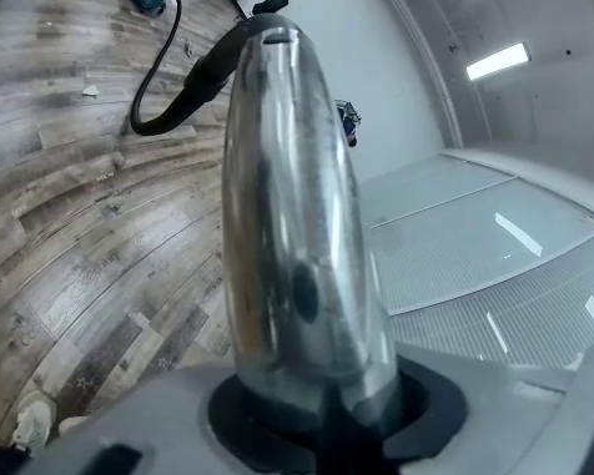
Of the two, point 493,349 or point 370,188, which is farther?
point 370,188

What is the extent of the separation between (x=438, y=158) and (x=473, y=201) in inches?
78.25

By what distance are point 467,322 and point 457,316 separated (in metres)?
0.061

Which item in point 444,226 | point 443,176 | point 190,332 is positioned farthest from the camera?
point 443,176

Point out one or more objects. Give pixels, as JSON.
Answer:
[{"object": "wand", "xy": [291, 218]}, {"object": "hose", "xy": [155, 67]}]

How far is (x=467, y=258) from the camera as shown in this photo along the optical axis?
88.3 cm

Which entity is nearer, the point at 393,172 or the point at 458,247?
the point at 458,247

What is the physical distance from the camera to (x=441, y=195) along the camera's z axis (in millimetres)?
1668

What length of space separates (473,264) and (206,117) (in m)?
2.108

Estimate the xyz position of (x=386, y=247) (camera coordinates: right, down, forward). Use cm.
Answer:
(74.6, 8.1, 147.0)

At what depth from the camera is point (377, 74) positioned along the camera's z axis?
2.772m

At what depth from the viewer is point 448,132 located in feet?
9.292

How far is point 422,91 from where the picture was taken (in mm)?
2656

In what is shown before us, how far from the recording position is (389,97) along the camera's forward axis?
2.917 meters

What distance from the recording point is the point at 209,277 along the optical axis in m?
0.970

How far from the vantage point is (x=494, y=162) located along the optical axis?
153.9 centimetres

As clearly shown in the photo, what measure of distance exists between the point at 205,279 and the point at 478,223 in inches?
73.33

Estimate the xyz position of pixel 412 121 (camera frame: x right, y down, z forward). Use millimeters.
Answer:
(2183, -2352, 2985)
